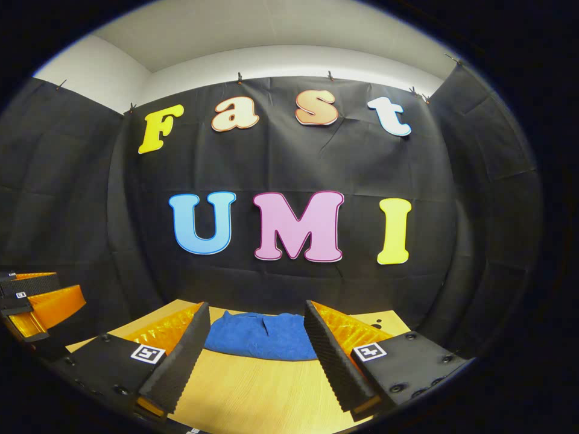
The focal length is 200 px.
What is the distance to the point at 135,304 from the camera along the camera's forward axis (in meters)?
0.739

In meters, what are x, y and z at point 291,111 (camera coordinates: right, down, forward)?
(0.035, -0.595, 0.842)

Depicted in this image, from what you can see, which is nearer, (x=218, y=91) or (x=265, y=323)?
(x=265, y=323)

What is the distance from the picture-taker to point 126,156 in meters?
0.818

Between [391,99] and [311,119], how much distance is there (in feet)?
1.937

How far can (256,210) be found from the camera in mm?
797

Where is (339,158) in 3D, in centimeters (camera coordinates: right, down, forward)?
(22.9, -28.9, 79.9)

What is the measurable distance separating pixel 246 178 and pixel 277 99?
53.0cm

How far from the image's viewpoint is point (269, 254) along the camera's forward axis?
0.784 meters

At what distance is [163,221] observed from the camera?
80.4 cm

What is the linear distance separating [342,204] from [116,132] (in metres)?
1.399

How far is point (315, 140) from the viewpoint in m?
0.815

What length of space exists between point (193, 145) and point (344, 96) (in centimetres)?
86.6

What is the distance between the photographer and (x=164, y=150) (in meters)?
0.817

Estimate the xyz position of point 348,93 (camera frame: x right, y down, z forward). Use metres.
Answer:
(0.369, -0.772, 0.844)

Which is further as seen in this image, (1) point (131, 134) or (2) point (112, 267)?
(1) point (131, 134)

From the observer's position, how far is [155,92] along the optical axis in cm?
88.5

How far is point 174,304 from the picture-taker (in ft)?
2.542

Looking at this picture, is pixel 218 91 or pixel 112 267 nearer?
pixel 112 267

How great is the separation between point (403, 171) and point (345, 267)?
1.861 feet

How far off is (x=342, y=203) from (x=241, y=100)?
2.588 feet
